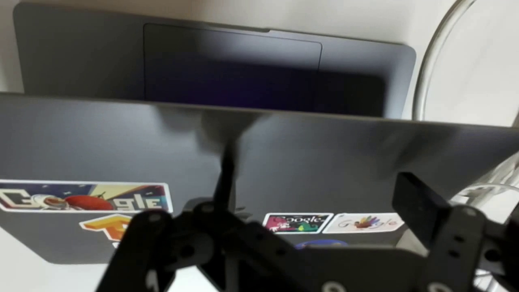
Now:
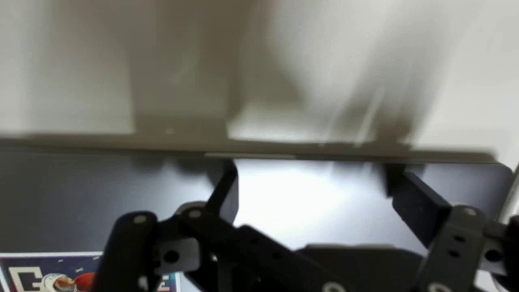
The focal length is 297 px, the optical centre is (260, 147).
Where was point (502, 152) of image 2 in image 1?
[412, 42]
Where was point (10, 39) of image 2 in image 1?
out of view
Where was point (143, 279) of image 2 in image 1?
on the gripper
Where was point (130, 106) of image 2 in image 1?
out of view
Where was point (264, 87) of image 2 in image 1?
out of view
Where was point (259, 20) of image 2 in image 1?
out of view
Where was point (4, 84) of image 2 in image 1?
out of view
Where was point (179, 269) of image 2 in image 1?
on the gripper
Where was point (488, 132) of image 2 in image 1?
[401, 25]
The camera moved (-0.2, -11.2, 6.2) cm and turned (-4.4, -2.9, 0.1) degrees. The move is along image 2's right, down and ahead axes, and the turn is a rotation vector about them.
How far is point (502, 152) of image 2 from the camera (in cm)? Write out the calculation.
In image 1: (412, 42)
Lens distortion: small
Corrected for the turn = (412, 42) rotated by (4.4, 2.9, -0.1) degrees = (437, 12)
Shift in y = 12 - 152 = -140 px
Pixels from centre = 12 - 147 = -135 px
Depth = (focal length * move down - pixels from centre * move ahead) / shift = (297 * (-11.2) - (-135) * 6.2) / (-140) = (-3326.4 - (-837)) / (-140) = -2489.4 / (-140) = 17.8 cm
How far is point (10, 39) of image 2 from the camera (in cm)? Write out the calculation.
In image 1: out of view, so can't triangulate
Depth: about 12.6 cm
